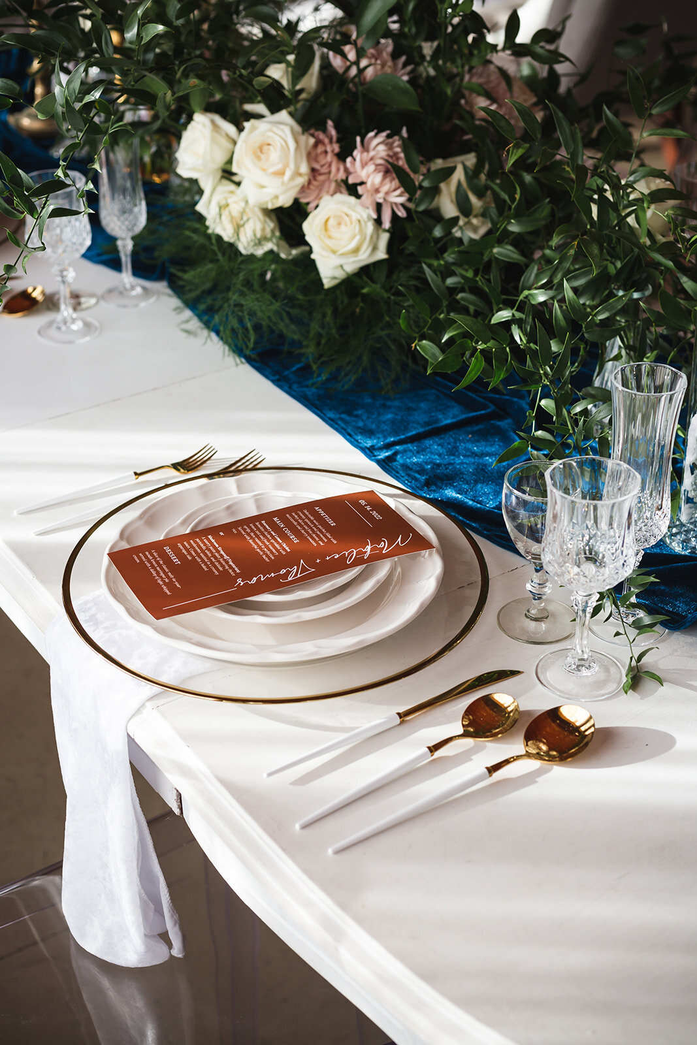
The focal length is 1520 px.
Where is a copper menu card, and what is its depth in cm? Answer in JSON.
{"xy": [266, 553], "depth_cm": 118.4}
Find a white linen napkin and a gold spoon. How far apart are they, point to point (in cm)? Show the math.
White linen napkin: at (106, 786), depth ≈ 114.0 cm
Gold spoon: at (538, 746), depth ≈ 106.0 cm
Offset in the image plane ≈ 31.7 cm
Depth offset = 114.0 − 106.0 = 8.0 cm
Straight-line distance = √(offset in the image plane² + depth offset²) = √(31.7² + 8.0²) = 32.7 cm
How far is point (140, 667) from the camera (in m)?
1.12
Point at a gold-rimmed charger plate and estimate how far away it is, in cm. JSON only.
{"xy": [348, 667], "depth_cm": 112.8}
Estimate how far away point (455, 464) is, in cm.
143.4
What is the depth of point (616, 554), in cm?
105.6
